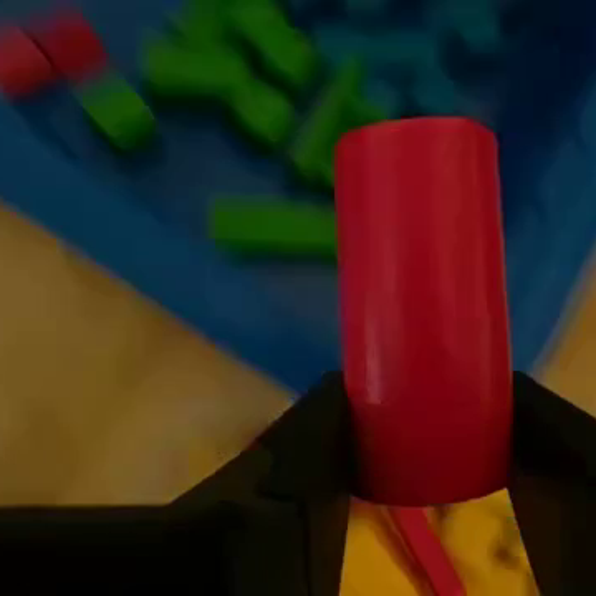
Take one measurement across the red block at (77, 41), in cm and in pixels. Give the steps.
True span ≈ 3.3 cm
Opposite edges: (49, 60), (93, 31)
Span in the image = √((93 - 49)² + (60 - 31)²) = 53 px
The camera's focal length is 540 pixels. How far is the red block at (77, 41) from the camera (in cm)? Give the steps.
Distance from the camera = focal length × true span / span in the image = 540 × 3.3 / 53 = 33.6 cm
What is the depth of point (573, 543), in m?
0.071
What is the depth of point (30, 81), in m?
0.322
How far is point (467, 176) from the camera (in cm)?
8.8
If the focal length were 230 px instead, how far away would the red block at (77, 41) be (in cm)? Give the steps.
Distance from the camera = focal length × true span / span in the image = 230 × 3.3 / 53 = 14.3 cm
